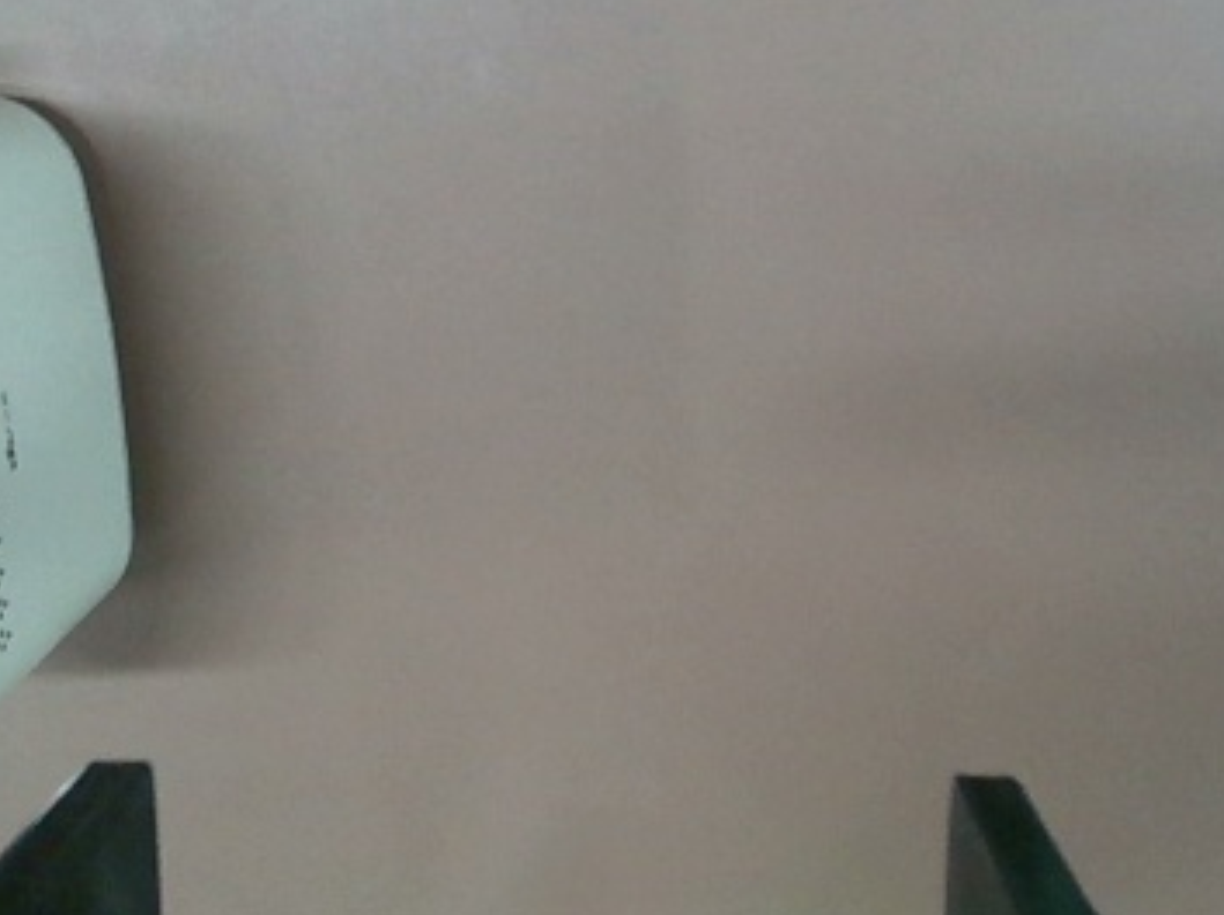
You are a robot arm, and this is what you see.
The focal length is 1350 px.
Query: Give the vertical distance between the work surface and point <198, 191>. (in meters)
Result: About 0.000 m
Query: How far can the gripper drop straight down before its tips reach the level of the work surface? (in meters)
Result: About 0.467 m
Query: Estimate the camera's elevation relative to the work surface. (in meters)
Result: About 0.611 m
